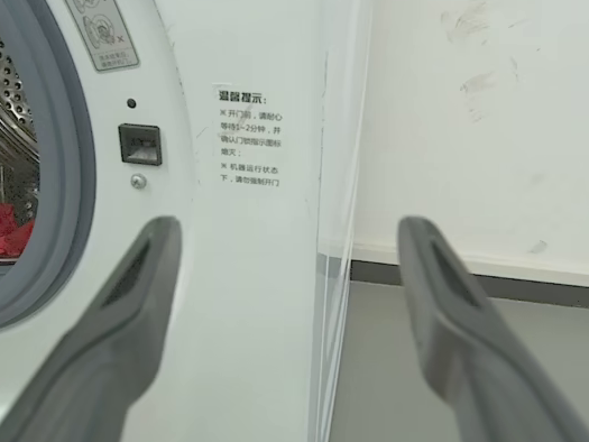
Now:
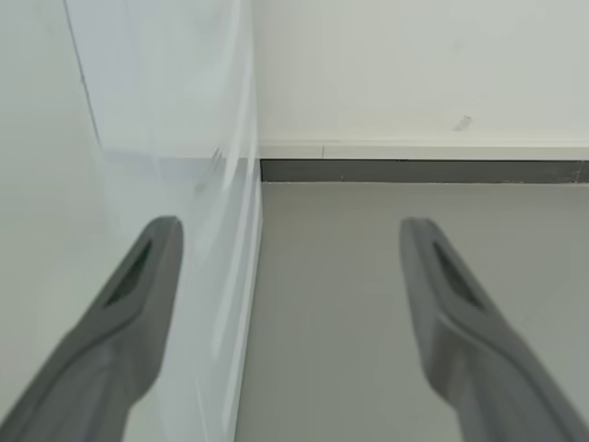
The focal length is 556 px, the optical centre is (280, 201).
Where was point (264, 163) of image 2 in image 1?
[354, 263]
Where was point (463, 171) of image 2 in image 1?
[536, 291]
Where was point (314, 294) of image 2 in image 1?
[391, 391]
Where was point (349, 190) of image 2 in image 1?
hidden
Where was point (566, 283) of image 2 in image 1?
out of view
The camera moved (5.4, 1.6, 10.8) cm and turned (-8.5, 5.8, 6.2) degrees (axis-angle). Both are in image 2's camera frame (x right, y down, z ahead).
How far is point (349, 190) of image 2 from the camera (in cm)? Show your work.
Match in image 1: hidden, so can't triangulate
Depth ≈ 90.6 cm
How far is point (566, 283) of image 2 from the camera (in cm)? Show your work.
Match in image 1: out of view, so can't triangulate
Depth ≈ 72.0 cm
